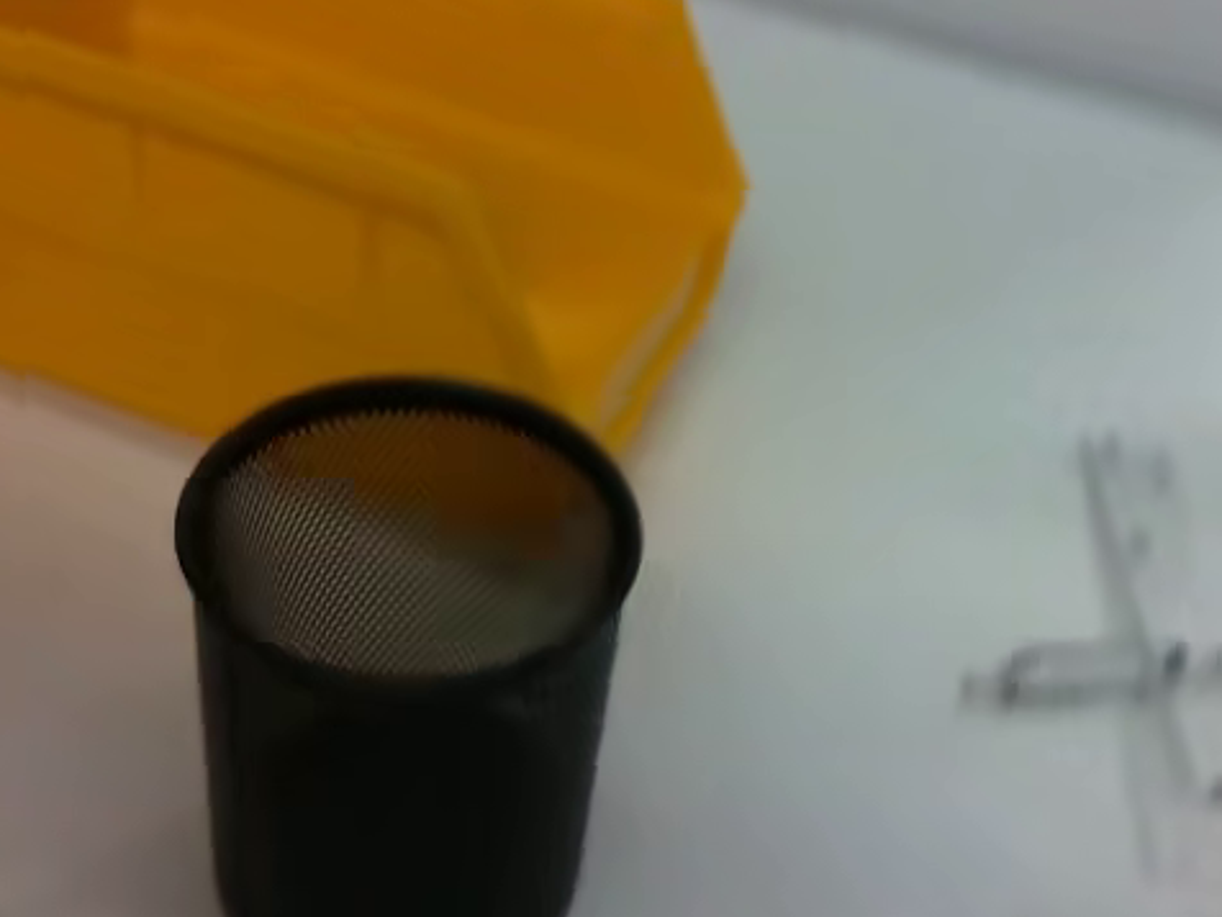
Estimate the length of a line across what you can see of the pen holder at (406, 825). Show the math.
Physical size ≈ 7.3 cm
Edge pixels: (201, 696), (607, 696)
Size in the image = 607 - 201 = 406 px
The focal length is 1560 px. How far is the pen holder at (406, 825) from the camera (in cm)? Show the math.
Distance = focal length * physical size / size in the image = 1560 * 7.3 / 406 = 28.0 cm
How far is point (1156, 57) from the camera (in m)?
0.72
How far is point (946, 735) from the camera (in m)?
0.40
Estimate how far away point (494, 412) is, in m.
0.32
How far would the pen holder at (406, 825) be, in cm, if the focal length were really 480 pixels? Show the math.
Distance = focal length * physical size / size in the image = 480 * 7.3 / 406 = 8.6 cm
